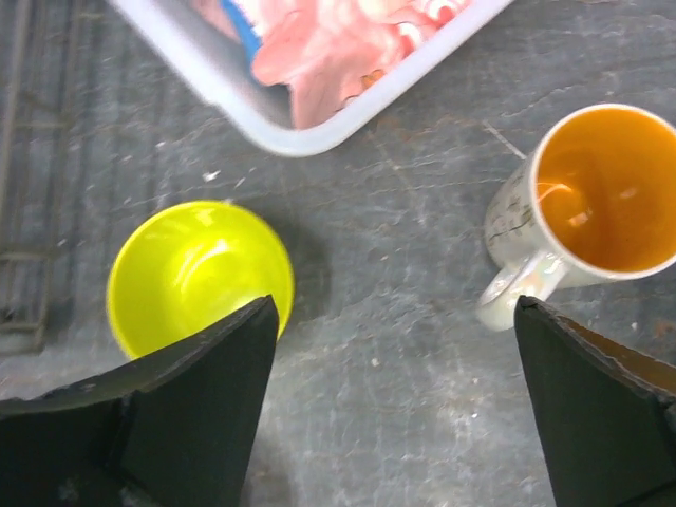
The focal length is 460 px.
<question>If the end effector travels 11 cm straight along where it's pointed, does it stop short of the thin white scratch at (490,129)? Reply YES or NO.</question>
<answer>YES</answer>
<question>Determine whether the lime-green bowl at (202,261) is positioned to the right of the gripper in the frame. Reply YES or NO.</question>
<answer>NO</answer>
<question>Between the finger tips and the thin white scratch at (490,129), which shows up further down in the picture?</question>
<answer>The finger tips are further down in the picture.</answer>
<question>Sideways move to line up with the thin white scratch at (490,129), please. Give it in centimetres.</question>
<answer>Looks like 7.1 cm to the right.</answer>
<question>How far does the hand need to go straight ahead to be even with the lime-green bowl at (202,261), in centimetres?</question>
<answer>11.8 cm in the pointing direction.</answer>
